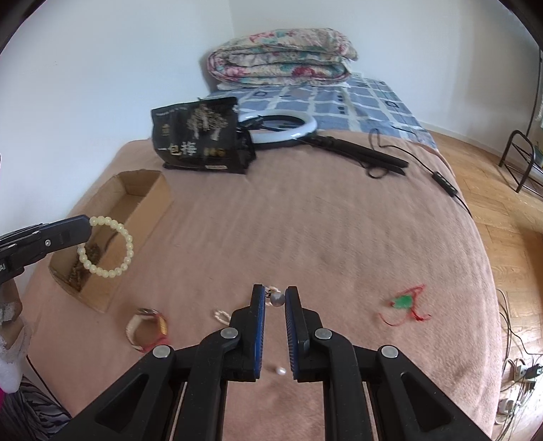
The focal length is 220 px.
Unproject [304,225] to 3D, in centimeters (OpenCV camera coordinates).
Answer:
(4.8, 0.8, 31.5)

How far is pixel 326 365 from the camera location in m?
0.07

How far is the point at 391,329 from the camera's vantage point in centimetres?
19.7

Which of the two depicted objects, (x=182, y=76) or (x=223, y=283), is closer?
(x=223, y=283)

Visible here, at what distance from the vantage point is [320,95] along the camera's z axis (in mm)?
813

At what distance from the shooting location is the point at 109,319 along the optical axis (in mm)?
232

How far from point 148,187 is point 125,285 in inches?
8.08

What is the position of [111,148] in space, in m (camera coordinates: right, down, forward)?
(-0.546, -0.259, 0.575)

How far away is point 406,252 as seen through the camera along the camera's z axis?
0.858 feet

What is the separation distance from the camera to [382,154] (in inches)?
15.31

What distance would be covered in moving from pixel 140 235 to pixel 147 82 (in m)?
0.72

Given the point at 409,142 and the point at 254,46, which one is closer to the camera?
the point at 409,142

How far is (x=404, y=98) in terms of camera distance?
1181 millimetres

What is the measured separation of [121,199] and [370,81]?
4.766 feet

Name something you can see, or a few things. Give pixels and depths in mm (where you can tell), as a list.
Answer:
- pale yellow bead bracelet [107, 247]
- silver bead [277, 298]: 123 mm
- woven bangle [147, 328]
- pink blanket [304, 229]: 310 mm
- pearl [280, 370]: 186 mm

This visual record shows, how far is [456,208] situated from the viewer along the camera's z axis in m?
0.31

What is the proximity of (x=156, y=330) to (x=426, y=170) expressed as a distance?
22.55 inches
